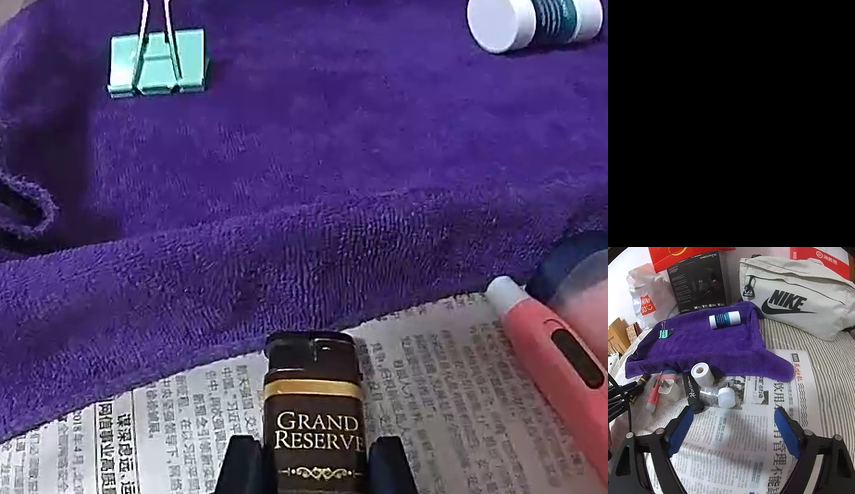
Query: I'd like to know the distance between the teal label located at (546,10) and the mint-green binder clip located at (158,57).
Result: 187 millimetres
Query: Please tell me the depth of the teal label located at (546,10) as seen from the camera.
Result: 251 millimetres
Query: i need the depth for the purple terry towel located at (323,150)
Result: 200 millimetres
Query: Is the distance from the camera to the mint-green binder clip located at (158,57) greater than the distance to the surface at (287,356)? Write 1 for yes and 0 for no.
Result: 1
